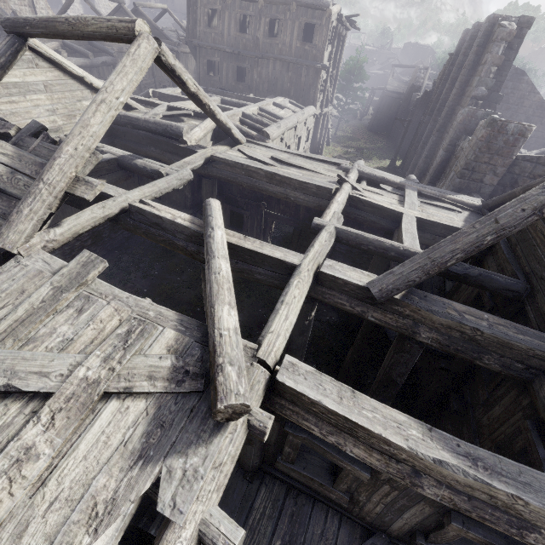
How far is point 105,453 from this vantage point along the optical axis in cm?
294

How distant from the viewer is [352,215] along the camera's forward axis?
28.1ft

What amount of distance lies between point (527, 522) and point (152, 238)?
7617 mm

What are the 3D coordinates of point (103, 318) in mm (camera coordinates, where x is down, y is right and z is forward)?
(660, -2449, 3947)

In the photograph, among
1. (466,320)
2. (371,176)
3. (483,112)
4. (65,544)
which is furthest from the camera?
(483,112)

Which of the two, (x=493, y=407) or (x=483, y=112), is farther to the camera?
(x=483, y=112)

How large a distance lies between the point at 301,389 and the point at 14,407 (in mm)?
3380

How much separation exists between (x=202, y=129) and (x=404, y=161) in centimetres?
2661

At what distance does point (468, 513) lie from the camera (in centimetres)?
327

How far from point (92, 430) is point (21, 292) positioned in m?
2.52

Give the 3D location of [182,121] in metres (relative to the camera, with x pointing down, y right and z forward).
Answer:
(-6.07, -3.61, 10.95)

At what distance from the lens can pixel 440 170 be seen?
14.7 meters

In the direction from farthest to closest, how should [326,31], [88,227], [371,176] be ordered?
[326,31] → [371,176] → [88,227]

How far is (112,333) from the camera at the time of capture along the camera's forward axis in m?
3.68

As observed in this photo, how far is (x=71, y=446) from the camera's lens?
2961 millimetres

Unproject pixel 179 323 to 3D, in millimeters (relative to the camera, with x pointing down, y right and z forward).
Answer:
(746, -1373, 4012)

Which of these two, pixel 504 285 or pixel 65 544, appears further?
pixel 504 285

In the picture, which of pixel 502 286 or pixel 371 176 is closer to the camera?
pixel 502 286

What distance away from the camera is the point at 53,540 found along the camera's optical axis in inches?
98.7

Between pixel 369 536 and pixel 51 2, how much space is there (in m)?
72.3

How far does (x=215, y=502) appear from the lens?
285cm

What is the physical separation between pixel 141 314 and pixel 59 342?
106 cm

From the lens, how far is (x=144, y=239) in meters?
13.9
